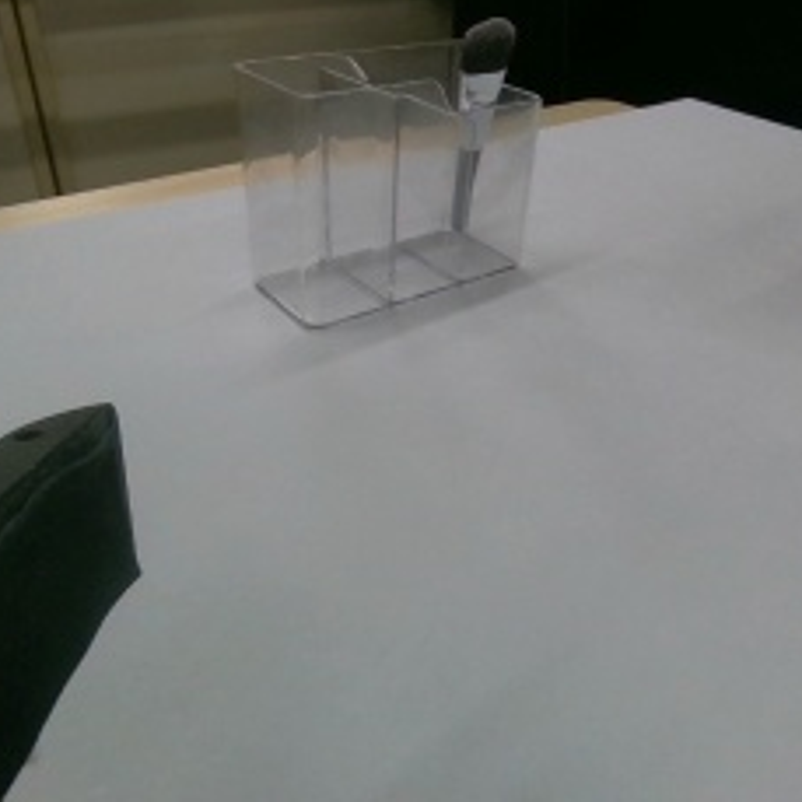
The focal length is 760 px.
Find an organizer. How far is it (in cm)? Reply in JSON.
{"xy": [393, 180], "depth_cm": 31.5}
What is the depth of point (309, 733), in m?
0.179
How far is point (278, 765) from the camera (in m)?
0.173
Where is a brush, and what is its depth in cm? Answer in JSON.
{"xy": [474, 92], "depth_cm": 32.1}
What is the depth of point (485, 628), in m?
0.206
